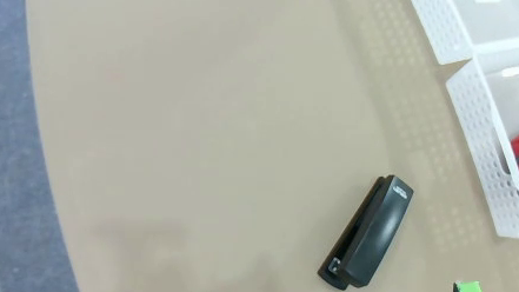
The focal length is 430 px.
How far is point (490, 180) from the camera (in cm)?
44.8
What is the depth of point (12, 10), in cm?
117.9
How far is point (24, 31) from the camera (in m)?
1.180
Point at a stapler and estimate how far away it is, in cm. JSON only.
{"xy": [367, 233], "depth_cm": 37.7}
